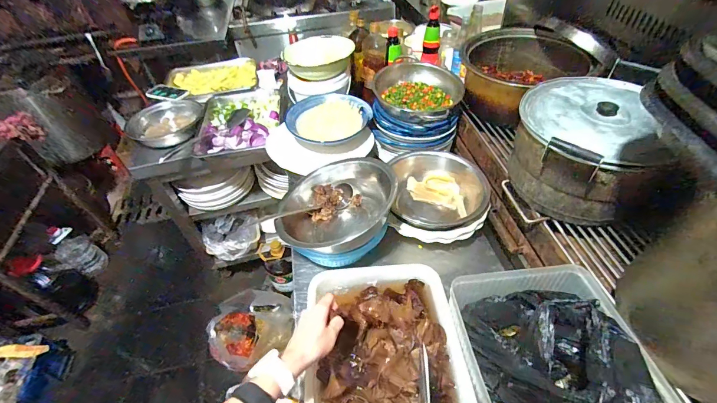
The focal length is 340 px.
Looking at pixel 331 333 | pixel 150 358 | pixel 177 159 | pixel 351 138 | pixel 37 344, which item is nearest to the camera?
pixel 331 333

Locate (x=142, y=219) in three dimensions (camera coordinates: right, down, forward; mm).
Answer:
(-1322, 110, 2088)

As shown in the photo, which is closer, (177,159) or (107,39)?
(177,159)

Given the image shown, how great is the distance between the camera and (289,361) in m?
0.453

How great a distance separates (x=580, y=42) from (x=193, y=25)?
2.323m

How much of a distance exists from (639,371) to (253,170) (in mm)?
1295

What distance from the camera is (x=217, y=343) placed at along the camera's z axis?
1309mm

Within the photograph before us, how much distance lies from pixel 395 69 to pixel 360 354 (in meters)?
0.787

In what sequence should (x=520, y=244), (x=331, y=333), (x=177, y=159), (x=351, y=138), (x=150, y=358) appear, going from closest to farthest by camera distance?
1. (x=331, y=333)
2. (x=520, y=244)
3. (x=351, y=138)
4. (x=177, y=159)
5. (x=150, y=358)

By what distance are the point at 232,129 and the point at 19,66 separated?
182.6cm

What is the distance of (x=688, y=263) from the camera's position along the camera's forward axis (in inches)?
17.67

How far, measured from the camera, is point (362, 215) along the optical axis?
84.8cm

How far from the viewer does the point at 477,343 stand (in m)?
0.523

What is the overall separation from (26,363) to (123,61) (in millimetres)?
1626

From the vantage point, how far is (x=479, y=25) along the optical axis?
1.179 meters

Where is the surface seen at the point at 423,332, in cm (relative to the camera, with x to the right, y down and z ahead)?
(11.9, 24.1, 63.0)

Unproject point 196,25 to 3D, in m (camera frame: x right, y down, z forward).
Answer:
(-1.097, -1.192, 2.305)

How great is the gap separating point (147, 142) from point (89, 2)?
164.9 cm

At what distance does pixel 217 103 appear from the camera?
1314 mm

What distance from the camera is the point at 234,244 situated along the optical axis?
149.4 cm

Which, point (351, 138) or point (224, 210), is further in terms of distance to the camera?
point (224, 210)

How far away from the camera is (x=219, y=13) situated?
2390mm

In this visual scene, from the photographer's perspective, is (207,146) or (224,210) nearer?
(207,146)
